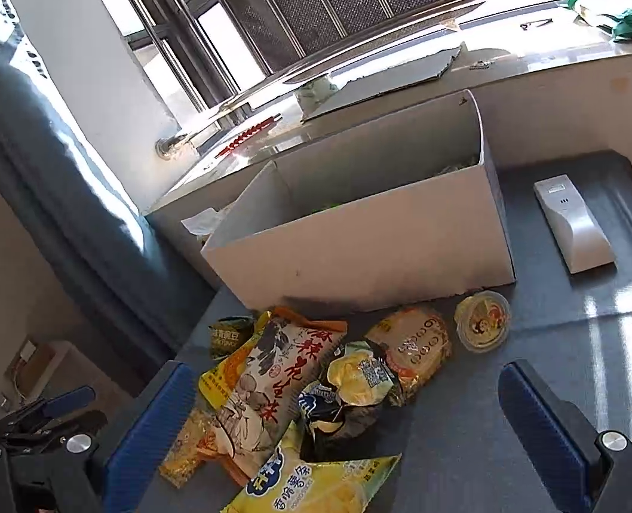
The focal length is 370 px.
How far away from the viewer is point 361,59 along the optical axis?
877 mm

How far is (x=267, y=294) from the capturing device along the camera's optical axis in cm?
38.4

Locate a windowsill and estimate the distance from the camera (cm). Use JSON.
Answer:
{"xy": [530, 49], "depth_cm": 40.2}

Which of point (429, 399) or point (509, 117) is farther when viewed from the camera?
point (509, 117)

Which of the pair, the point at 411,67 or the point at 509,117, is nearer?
the point at 509,117

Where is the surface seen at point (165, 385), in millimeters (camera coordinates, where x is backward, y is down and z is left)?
(-93, 36, 43)

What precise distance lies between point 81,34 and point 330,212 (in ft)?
2.954

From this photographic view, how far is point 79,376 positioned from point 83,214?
517 mm

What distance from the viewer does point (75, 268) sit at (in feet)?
2.279

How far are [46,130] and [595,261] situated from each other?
86.2 cm

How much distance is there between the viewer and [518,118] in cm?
37.7

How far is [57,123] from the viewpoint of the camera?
0.568 meters

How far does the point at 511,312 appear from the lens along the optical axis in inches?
10.57

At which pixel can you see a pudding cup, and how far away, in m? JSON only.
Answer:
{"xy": [482, 321], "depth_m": 0.249}

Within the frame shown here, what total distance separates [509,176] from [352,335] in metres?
0.282

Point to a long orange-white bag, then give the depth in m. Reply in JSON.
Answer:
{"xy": [269, 383], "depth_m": 0.284}

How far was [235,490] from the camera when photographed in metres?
0.265

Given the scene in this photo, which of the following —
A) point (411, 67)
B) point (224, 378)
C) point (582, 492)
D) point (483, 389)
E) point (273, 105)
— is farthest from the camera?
point (273, 105)

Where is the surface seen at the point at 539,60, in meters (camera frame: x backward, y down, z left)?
(-0.354, -0.252, -0.278)

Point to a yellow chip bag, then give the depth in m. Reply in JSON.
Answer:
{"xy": [318, 500], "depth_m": 0.179}

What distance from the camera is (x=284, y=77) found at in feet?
2.987
